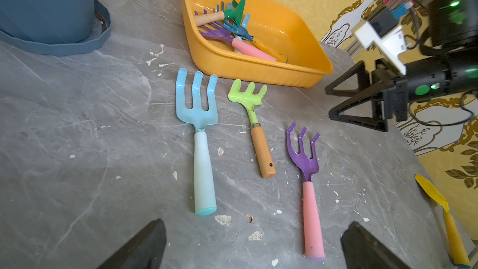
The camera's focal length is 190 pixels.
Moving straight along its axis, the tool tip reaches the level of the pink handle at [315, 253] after 8.7 cm.
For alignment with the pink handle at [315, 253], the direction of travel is right.
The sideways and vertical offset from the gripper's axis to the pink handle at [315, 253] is 8.5 cm to the right and 16.5 cm down.
